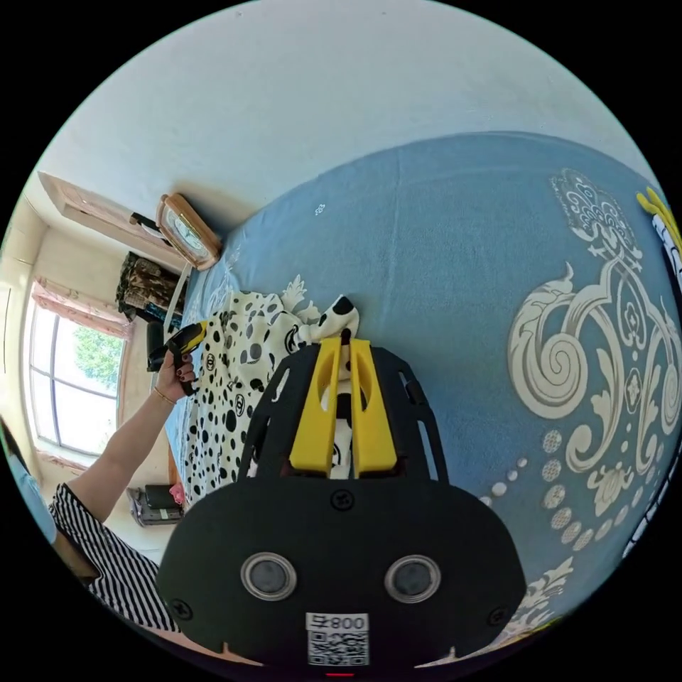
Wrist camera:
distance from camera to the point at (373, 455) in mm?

Around 62 millimeters.

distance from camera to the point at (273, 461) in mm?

Around 58 millimeters.

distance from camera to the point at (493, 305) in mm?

Around 142 millimeters.

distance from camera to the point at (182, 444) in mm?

Around 562 millimeters.

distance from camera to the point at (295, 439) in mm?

Around 65 millimeters.

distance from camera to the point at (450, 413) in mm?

Around 146 millimeters.

